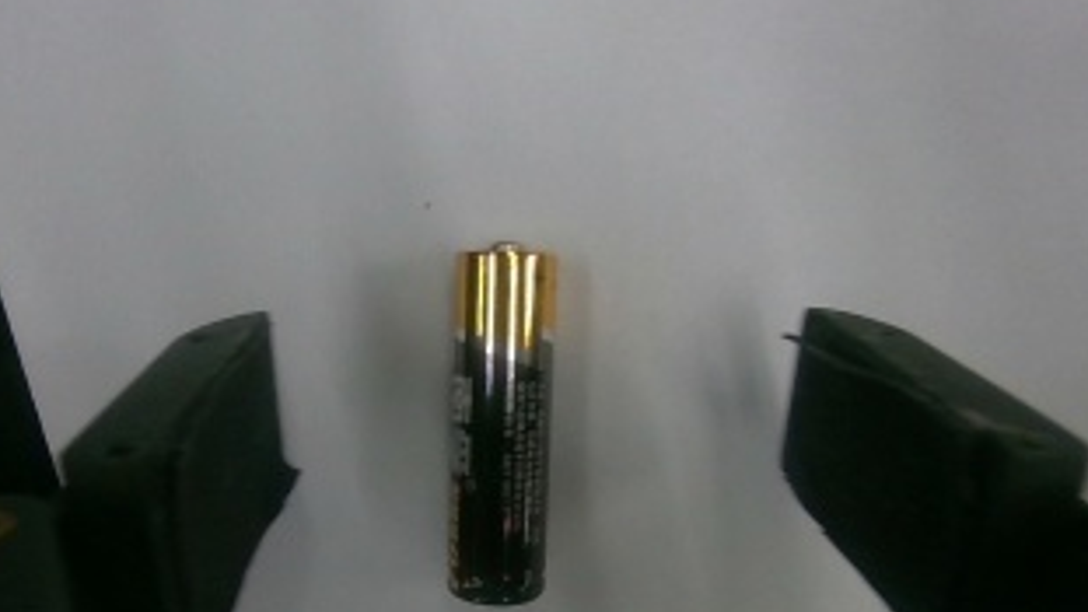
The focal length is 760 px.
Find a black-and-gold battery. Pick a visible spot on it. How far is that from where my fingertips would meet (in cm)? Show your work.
Where the fingertips would meet: at (538, 421), depth ≈ 11.2 cm
Black-and-gold battery: at (509, 274), depth ≈ 10.1 cm
Ahead = object depth - fingertip depth = 10.1 - 11.2 = -1.1 cm
Right of the fingertips ≈ -0.5 cm
Down from the fingertips ≈ -2.0 cm
Straight-line distance = sqrt(ahead^2 + right^2 + down^2) = sqrt((-1.1)^2 + (-0.5)^2 + (-2.0)^2) = 2.3 cm
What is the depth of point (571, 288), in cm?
11.3
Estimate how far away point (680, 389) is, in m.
0.114
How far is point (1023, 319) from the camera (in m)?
0.110
